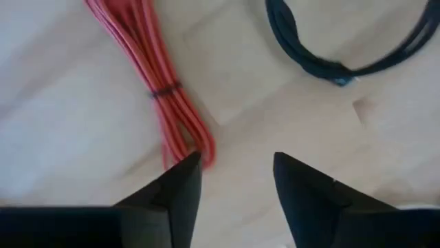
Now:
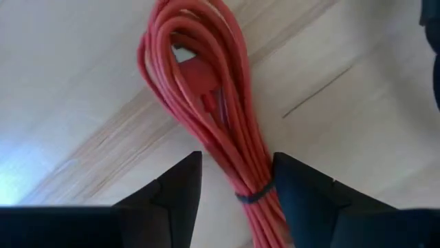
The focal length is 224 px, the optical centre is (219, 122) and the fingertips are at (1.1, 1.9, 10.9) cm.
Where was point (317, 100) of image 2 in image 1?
[207, 29]
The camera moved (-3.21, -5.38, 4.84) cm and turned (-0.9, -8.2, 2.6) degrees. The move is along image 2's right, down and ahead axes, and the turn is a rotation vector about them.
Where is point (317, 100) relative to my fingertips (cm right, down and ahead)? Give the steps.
Match in image 1: (207, 29)
Lens distortion: small
Corrected for the turn = (207, 29) rotated by (0.9, 8.2, -2.6) degrees = (235, 25)
Disparity in x = 235 - 317 = -82 px
Pixels from centre = 235 - 219 = 16 px
Depth = (focal length · move right - pixels from centre · move ahead) / disparity = (224 · (-3.21) - 16 · 4.84) / (-82) = (-719.04 - 77.44) / (-82) = -796.48 / (-82) = 9.7 cm
Right of the camera = (x - centre x) · depth / focal length = (317 - 219) · 9.7 / 224 = 4.2 cm
Down from the camera = (y - centre y) · depth / focal length = (100 - 122) · 9.7 / 224 = -1.0 cm
From the fingertips = (right, down, depth) - fingertips = (4.2, -1.0, 9.7) - (1.1, 1.9, 10.9) = (3.1, -2.9, -1.2) cm
Between the fingers? no
